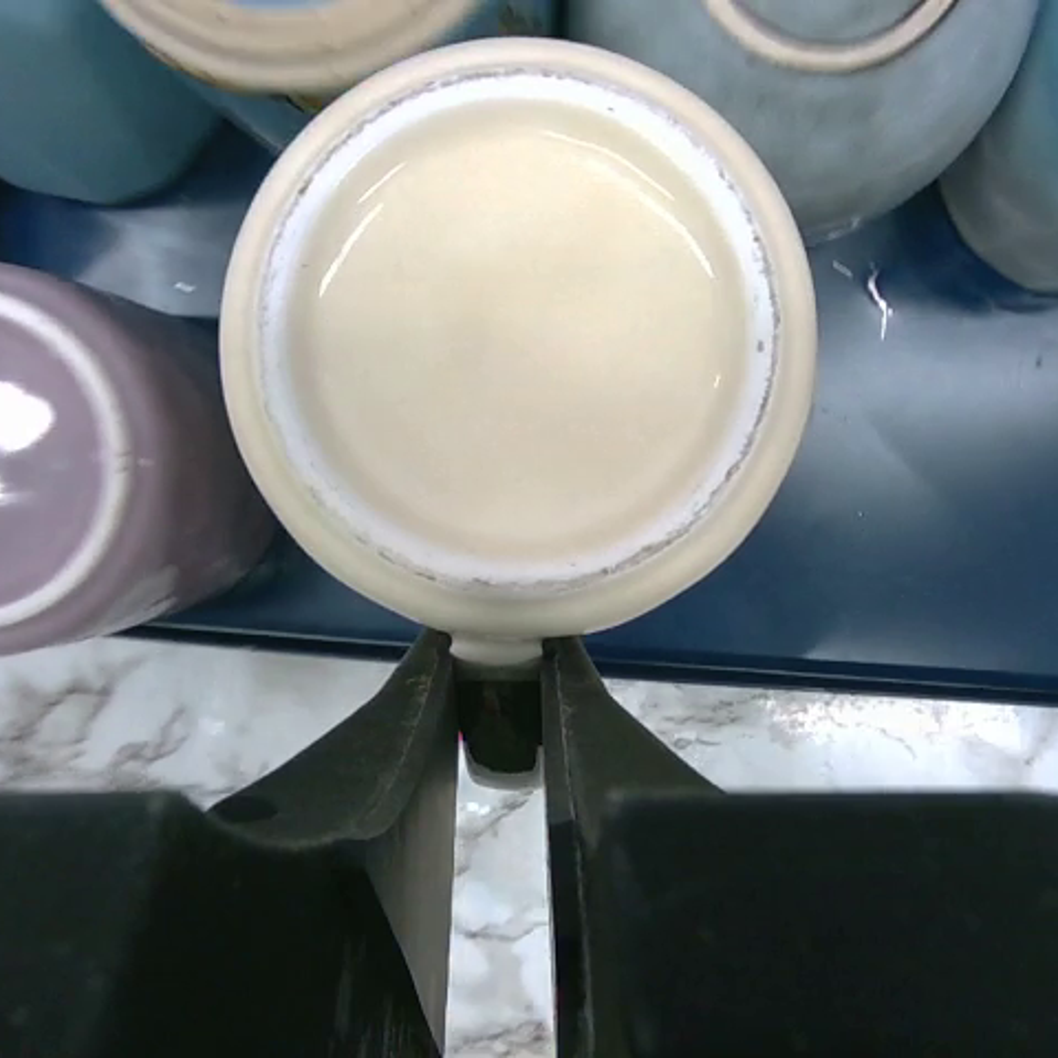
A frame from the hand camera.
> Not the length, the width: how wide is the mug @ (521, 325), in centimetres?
Looks like 7.7 centimetres.
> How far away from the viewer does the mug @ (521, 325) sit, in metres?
The camera is 0.110 metres from the mug @ (521, 325).
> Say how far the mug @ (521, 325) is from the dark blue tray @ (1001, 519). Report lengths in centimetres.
approx 19.5 centimetres
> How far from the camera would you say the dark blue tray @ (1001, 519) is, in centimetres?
The dark blue tray @ (1001, 519) sits about 24.9 centimetres away.
